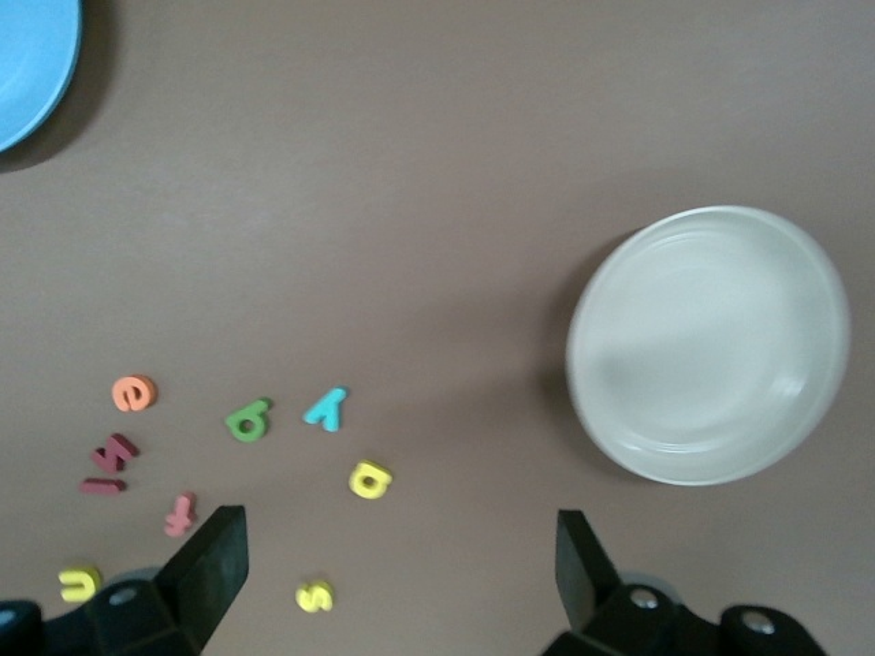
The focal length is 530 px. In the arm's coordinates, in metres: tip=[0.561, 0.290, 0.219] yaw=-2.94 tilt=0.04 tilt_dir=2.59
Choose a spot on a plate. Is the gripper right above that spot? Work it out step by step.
Plate: pixel (708, 338)
Going straight down, the gripper lands at: (413, 368)
Error right in the image ≈ 0.216 m
Error up in the image ≈ 0.018 m
Image right, in the arm's axes = (cos(yaw), sin(yaw)) = (cos(-2.94), sin(-2.94)) = (-0.980, -0.200)
Image up, in the arm's axes = (-sin(yaw), cos(yaw)) = (0.200, -0.980)
Move = error right × image right + error up × image up = 0.216 × (-0.980, -0.200) + 0.018 × (0.200, -0.980) = (-0.208, -0.061) m
New position = tip + move = (0.561, 0.290) + (-0.208, -0.061) = (0.353, 0.229) m
Distance to move = √((-0.208)² + (-0.061)²) = 0.217 m
Lined up (within 0.02 m)? 0.217 ≥ 0.02, so no
